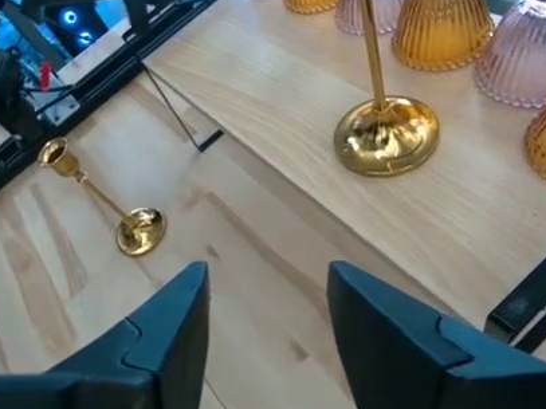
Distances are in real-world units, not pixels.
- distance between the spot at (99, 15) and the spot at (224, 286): 85.0 inches
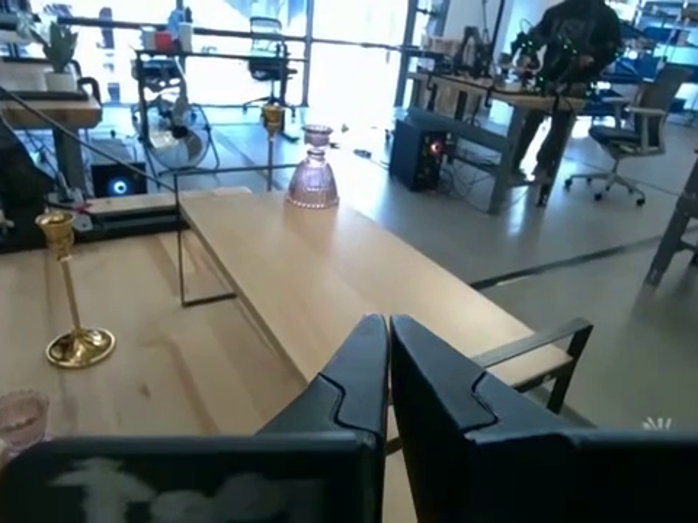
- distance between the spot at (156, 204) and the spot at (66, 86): 46.2 inches
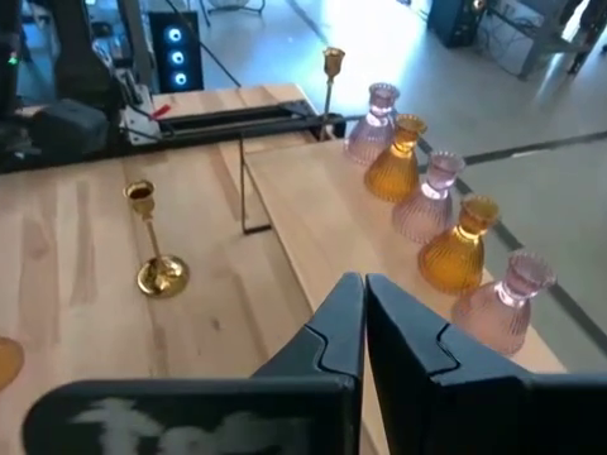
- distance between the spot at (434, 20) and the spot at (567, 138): 60.9 inches
